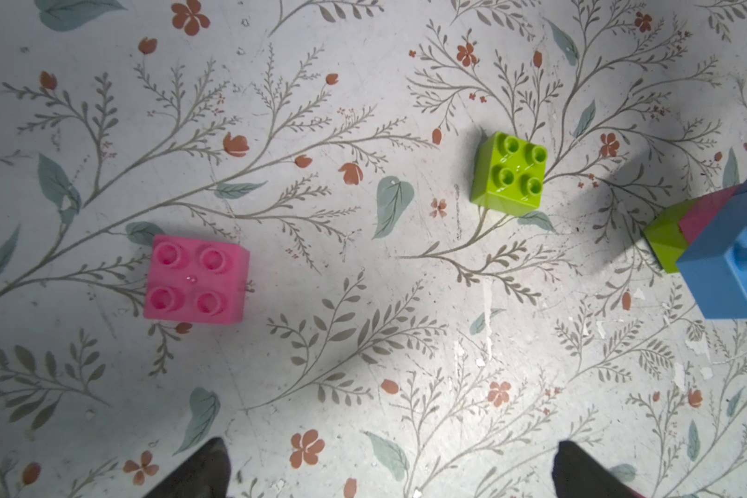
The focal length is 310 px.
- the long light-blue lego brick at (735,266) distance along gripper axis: 6.0 cm.
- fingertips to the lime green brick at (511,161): 5.7 cm right, 6.6 cm up and 11.0 cm forward.
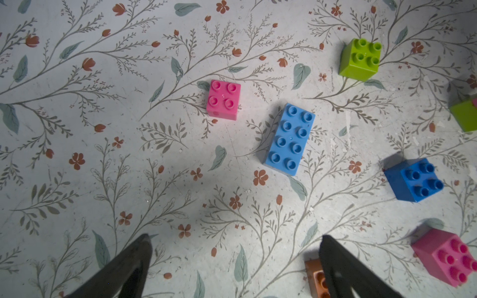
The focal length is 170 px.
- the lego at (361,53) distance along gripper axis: 13.8 cm.
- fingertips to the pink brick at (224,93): 1.4 cm left, 5.8 cm up and 11.5 cm forward.
